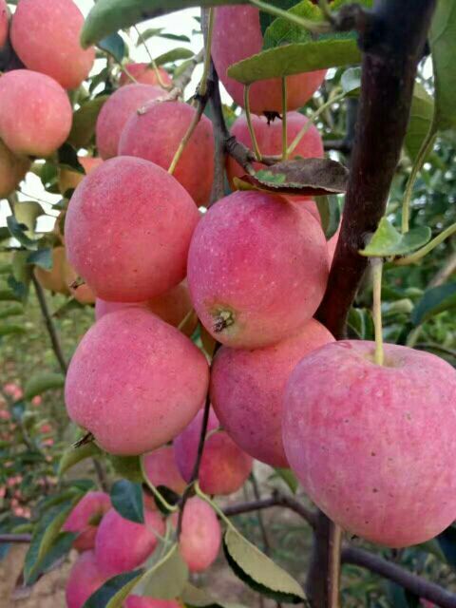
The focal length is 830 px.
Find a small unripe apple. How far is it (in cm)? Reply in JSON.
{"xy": [256, 268], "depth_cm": 28.0}
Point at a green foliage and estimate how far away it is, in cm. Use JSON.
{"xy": [259, 569], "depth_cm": 34.7}
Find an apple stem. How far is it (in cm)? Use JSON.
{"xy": [377, 308], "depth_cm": 25.5}
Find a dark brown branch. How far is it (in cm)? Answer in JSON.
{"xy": [49, 325], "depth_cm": 60.3}
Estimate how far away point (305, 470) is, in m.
0.256
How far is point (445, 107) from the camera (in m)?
0.270
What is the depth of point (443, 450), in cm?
24.7
